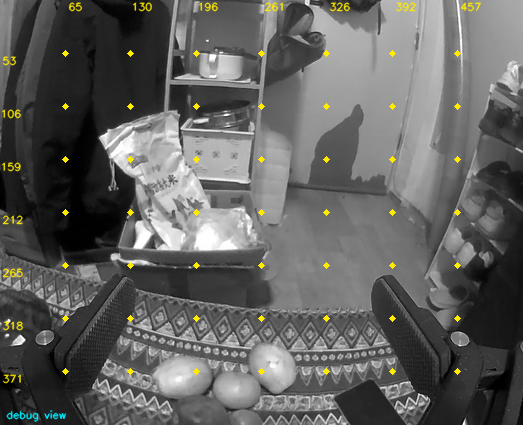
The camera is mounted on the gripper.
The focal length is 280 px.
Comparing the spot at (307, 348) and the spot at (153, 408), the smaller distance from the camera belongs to the spot at (153, 408).
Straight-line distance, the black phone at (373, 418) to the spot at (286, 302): 70 cm.
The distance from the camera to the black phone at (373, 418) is 31 cm.
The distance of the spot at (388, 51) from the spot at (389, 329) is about 183 cm.
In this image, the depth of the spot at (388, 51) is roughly 142 cm.
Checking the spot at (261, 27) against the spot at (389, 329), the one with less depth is the spot at (389, 329).
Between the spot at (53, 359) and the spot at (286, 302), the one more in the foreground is the spot at (53, 359).
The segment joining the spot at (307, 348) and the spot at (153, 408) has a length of 26 cm.
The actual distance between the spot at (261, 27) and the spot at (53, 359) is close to 118 cm.
